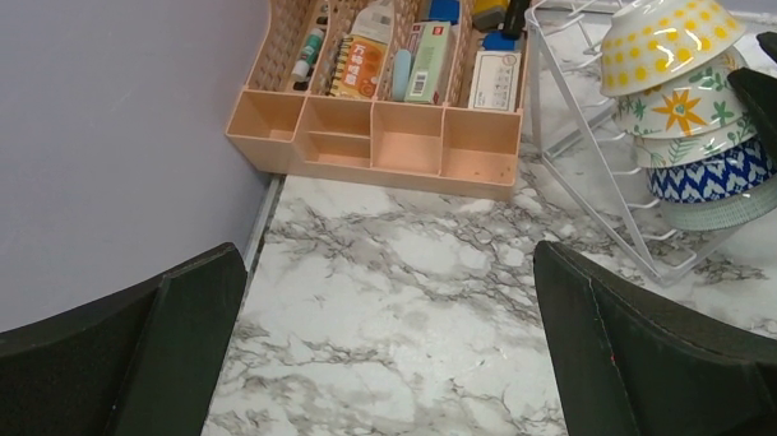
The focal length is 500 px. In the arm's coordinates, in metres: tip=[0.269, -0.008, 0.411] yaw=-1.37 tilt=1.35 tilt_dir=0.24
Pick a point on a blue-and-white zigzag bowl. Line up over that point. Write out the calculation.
Blue-and-white zigzag bowl: pixel (716, 177)
Where the gripper would land: (458, 387)
Offset right in the image ≈ 0.228 m
Offset up in the image ≈ 0.143 m
Image right, in the arm's axes = (cos(yaw), sin(yaw)) = (cos(-1.37), sin(-1.37)) = (0.199, -0.980)
Image up, in the arm's axes = (-sin(yaw), cos(yaw)) = (0.980, 0.199)
Move = offset right · image right + offset up · image up = 0.228 · (0.199, -0.980) + 0.143 · (0.980, 0.199) = (0.186, -0.195) m
Target = tip + move = (0.269, -0.008) + (0.186, -0.195) = (0.455, -0.203) m
Length of the move = √(0.186² + (-0.195)²) = 0.269 m
Already lined up (within 0.02 m)? 0.269 ≥ 0.02, so no
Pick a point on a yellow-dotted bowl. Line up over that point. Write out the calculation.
Yellow-dotted bowl: pixel (673, 29)
Where the gripper would land: (458, 387)
Offset right in the image ≈ 0.187 m
Offset up in the image ≈ 0.229 m
Image right, in the arm's axes = (cos(yaw), sin(yaw)) = (cos(-1.37), sin(-1.37)) = (0.199, -0.980)
Image up, in the arm's axes = (-sin(yaw), cos(yaw)) = (0.980, 0.199)
Move = offset right · image right + offset up · image up = 0.187 · (0.199, -0.980) + 0.229 · (0.980, 0.199) = (0.262, -0.138) m
Target = tip + move = (0.269, -0.008) + (0.262, -0.138) = (0.531, -0.146) m
Length of the move = √(0.262² + (-0.138)²) = 0.296 m
Already lined up (within 0.02 m)? 0.296 ≥ 0.02, so no
